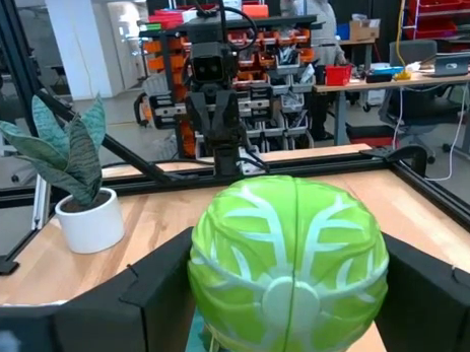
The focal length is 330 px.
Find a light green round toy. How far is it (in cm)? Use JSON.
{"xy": [288, 263], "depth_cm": 7.4}
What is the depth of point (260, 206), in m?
0.081
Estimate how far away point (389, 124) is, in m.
3.082
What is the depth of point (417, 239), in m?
0.511
